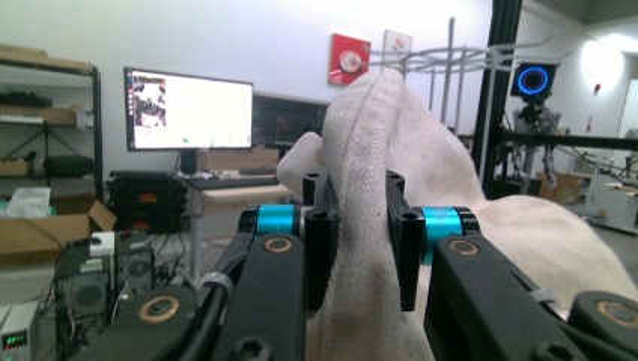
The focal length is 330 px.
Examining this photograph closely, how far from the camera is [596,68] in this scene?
5.078 m

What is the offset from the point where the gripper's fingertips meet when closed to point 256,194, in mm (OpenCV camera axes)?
(-292, 58, 1364)

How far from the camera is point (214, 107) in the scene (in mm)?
1648

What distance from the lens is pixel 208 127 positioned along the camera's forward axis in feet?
5.398

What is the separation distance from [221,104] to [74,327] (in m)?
1.122

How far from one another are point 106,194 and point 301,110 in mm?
1635

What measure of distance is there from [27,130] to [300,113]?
2.081 meters

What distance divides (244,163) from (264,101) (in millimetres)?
785

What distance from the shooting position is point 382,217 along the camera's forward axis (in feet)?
0.304

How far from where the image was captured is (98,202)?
91.90 inches

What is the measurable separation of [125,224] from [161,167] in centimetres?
57.1

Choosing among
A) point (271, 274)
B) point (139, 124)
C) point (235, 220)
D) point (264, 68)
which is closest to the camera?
point (271, 274)

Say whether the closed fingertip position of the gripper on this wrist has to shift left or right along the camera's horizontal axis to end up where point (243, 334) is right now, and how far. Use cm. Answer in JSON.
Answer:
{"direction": "left", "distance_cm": 2.2}

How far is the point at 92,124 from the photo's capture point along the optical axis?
2416 millimetres

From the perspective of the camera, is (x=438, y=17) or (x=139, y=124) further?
(x=438, y=17)

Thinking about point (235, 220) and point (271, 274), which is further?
point (235, 220)

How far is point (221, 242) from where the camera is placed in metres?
2.597

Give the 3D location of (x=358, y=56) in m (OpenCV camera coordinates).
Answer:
(0.423, -1.323, 3.483)

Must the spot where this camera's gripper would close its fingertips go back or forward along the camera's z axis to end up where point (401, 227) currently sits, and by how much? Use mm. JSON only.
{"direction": "back", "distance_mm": 27}

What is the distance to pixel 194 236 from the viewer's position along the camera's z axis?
5.772 feet

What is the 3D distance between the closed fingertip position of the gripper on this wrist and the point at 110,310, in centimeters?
153.9

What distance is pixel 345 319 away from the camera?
0.291ft

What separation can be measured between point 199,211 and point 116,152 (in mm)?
1391

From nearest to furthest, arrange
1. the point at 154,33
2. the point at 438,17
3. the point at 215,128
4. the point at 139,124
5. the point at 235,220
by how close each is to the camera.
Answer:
the point at 139,124, the point at 215,128, the point at 235,220, the point at 154,33, the point at 438,17

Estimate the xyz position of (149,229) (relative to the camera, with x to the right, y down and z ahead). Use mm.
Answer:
(-1317, 382, 2529)

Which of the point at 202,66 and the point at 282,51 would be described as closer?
the point at 202,66

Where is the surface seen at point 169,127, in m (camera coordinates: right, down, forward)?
(-0.704, -0.250, 1.530)
